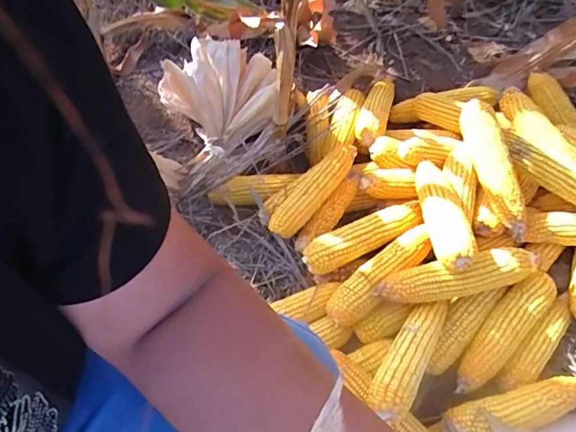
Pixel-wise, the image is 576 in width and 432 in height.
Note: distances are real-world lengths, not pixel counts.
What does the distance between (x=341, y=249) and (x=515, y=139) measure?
0.354 meters

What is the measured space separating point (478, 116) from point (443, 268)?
11.25 inches

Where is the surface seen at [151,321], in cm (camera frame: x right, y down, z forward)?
(-8.7, 6.8, 29.5)

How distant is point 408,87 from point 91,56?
3.076 ft

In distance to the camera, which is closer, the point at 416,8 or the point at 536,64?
the point at 536,64

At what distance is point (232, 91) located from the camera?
34.49 inches

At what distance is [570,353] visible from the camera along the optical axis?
718 millimetres

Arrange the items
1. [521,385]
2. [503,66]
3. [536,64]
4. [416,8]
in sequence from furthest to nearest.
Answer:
[416,8] → [503,66] → [536,64] → [521,385]

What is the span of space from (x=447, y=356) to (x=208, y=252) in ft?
1.660

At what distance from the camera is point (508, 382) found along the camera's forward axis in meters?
0.697

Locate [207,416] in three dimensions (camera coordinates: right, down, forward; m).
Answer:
(-0.049, 0.122, 0.280)

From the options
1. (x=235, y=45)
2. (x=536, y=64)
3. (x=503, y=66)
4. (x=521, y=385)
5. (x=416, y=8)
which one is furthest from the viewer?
(x=416, y=8)

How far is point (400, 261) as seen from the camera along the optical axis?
726 mm

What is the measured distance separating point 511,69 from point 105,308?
1000 mm

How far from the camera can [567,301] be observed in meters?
0.753

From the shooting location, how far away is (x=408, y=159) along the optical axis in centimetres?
83.9

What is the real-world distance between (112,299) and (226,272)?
82 millimetres

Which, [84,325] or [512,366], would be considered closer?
[84,325]

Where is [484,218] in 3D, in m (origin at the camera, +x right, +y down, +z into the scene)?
(0.329, 0.005, 0.779)

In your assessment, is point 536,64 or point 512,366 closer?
point 512,366

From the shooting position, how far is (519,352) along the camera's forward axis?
69.8 centimetres

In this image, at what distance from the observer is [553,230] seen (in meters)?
0.753

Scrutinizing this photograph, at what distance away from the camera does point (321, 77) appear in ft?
3.528
